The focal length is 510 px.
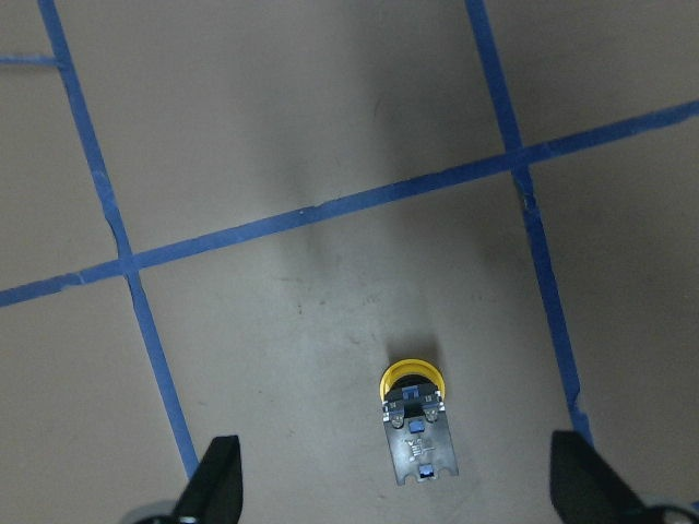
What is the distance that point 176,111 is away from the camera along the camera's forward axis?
0.977 ft

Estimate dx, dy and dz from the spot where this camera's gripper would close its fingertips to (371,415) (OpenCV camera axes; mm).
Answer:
(0, 36, 153)

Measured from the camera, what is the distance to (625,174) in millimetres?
290

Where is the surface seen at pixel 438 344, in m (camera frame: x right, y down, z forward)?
(0.052, 0.049, 0.306)

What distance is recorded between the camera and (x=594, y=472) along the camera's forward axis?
0.396 feet

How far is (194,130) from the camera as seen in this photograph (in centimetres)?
29.8

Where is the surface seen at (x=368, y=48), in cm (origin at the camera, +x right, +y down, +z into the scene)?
(0.9, -12.3, 28.9)

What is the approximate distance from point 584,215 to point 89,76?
301 mm

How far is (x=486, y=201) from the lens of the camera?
11.62 inches

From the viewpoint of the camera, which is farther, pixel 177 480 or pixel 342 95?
pixel 177 480

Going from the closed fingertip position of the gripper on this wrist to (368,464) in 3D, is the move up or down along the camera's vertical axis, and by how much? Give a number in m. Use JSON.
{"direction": "down", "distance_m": 0.068}

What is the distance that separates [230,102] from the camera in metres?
0.296

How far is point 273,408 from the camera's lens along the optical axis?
0.316 meters

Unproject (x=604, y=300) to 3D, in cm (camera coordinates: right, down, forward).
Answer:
(14.9, 2.2, 29.9)

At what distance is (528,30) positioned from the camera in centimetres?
28.3

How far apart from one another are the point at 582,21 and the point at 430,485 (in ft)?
0.943

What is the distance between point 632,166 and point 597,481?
22.7 cm

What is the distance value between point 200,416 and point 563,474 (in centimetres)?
24.1

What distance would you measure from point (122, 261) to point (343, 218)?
0.451 feet

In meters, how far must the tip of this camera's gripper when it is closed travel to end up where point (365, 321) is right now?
0.148

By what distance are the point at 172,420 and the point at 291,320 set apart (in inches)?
3.97

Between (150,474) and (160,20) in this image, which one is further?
(150,474)

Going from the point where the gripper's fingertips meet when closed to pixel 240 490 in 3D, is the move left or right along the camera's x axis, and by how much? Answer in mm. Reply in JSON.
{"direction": "left", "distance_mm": 45}

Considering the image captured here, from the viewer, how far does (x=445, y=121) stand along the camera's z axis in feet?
0.955
